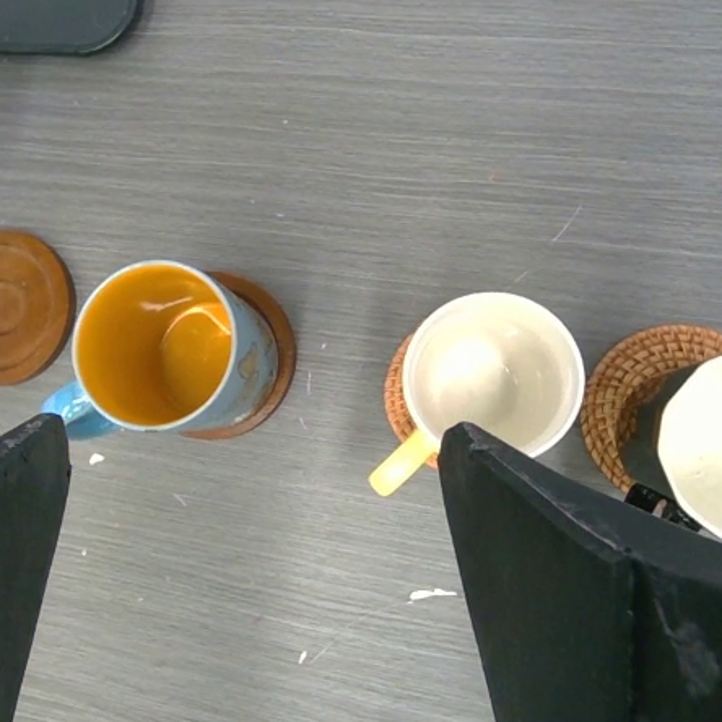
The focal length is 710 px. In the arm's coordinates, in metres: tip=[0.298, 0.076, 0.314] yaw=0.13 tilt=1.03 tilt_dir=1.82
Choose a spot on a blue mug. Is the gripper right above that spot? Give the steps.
Blue mug: pixel (176, 355)
Where the gripper would land: (354, 444)
Offset right in the picture ≈ -0.112 m
Offset up in the picture ≈ 0.057 m
Picture right, in the arm's axes = (cos(yaw), sin(yaw)) = (cos(0.13), sin(0.13)) = (0.992, 0.130)
Picture up, in the arm's axes = (-sin(yaw), cos(yaw)) = (-0.130, 0.992)
Move = offset right × picture right + offset up × picture up = -0.112 × (0.992, 0.130) + 0.057 × (-0.130, 0.992) = (-0.119, 0.042) m
New position = tip + move = (0.298, 0.076) + (-0.119, 0.042) = (0.179, 0.118) m
Length of the move = √((-0.119)² + 0.042²) = 0.126 m
Lined up (within 0.02 m)? 0.126 ≥ 0.02, so no
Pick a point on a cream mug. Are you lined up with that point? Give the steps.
Cream mug: pixel (491, 356)
Where the gripper would land: (354, 444)
Offset right in the picture ≈ 0.074 m
Offset up in the picture ≈ 0.041 m
Picture right, in the arm's axes = (cos(yaw), sin(yaw)) = (cos(0.13), sin(0.13)) = (0.992, 0.130)
Picture up, in the arm's axes = (-sin(yaw), cos(yaw)) = (-0.130, 0.992)
Move = offset right × picture right + offset up × picture up = 0.074 × (0.992, 0.130) + 0.041 × (-0.130, 0.992) = (0.068, 0.050) m
New position = tip + move = (0.298, 0.076) + (0.068, 0.050) = (0.366, 0.126) m
Length of the move = √(0.068² + 0.050²) = 0.084 m
Lined up (within 0.02 m)? 0.084 ≥ 0.02, so no
